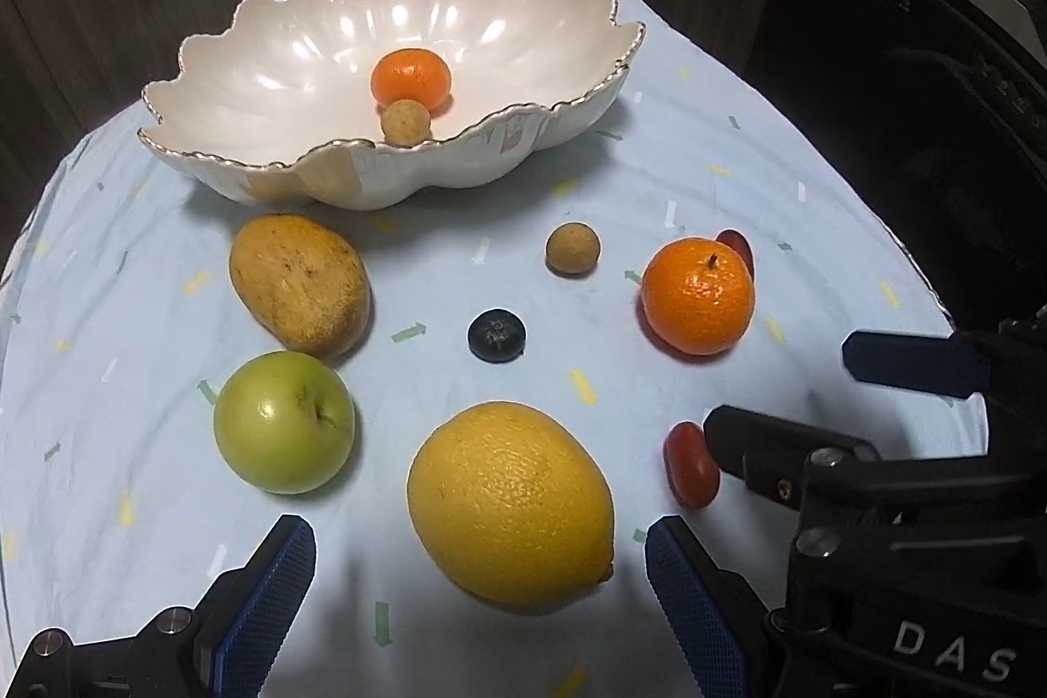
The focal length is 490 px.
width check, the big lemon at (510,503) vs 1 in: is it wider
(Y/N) Y
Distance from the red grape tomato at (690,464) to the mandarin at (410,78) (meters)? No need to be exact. approx. 0.23 m
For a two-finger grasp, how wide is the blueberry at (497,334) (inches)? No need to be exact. approx. 1 in
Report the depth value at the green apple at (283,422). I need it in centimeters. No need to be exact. approx. 14 cm
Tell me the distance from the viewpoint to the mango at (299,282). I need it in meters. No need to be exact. approx. 0.17 m
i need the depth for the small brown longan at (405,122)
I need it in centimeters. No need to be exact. approx. 22 cm
